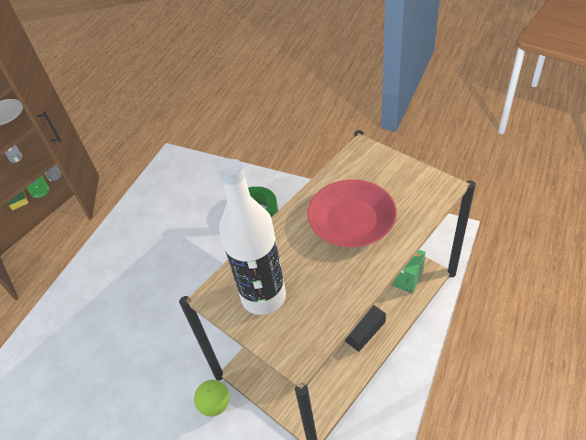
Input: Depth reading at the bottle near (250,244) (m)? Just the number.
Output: 0.78
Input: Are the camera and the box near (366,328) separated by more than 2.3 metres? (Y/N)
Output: N
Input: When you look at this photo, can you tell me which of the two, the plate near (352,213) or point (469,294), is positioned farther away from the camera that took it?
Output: point (469,294)
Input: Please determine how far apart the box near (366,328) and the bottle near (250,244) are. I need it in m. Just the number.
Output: 0.48
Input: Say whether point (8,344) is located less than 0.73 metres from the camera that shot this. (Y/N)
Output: N
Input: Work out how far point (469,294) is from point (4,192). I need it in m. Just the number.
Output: 1.84
